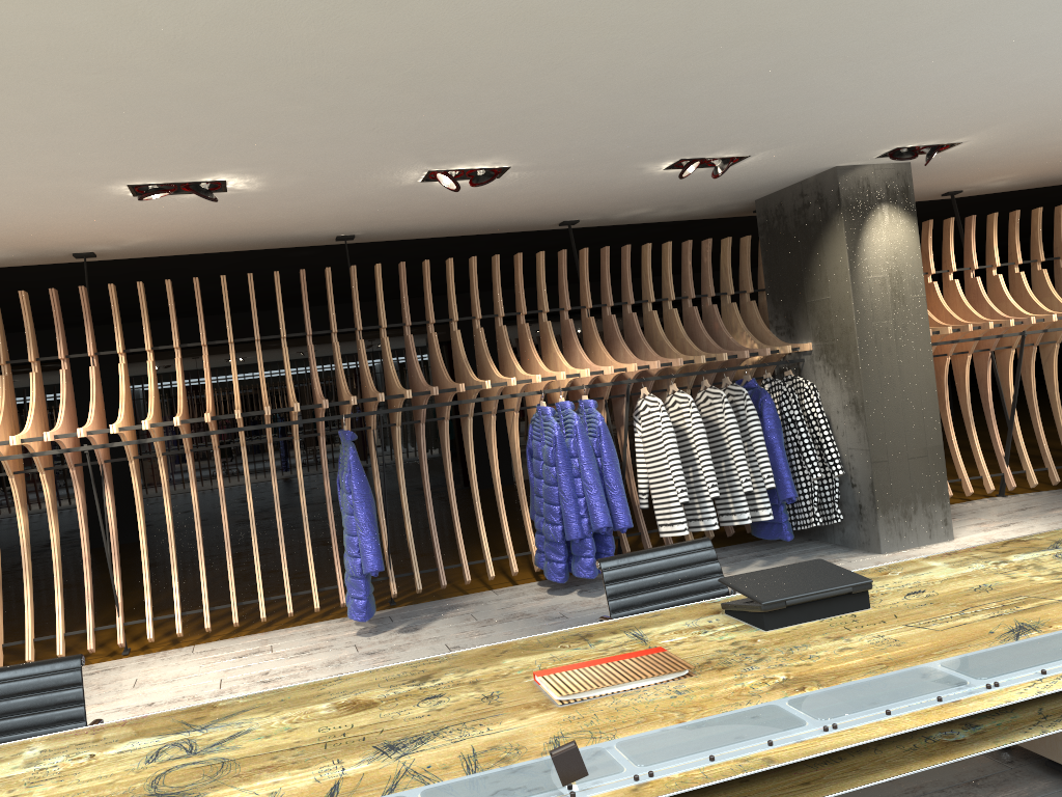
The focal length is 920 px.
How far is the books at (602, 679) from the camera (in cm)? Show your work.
Edge pixels: (543, 690), (679, 658)
True size ≈ 35.5 cm
Size in pixels = √((679 - 543)² + (690 - 658)²) = 140 px
Distance = focal length · true size / size in pixels = 920 · 35.5 / 140 = 233.3 cm
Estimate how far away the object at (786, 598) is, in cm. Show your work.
Edge pixels: (722, 609), (872, 579)
True size ≈ 45.5 cm
Size in pixels = √((872 - 722)² + (609 - 579)²) = 153 px
Distance = focal length · true size / size in pixels = 920 · 45.5 / 153 = 273.6 cm
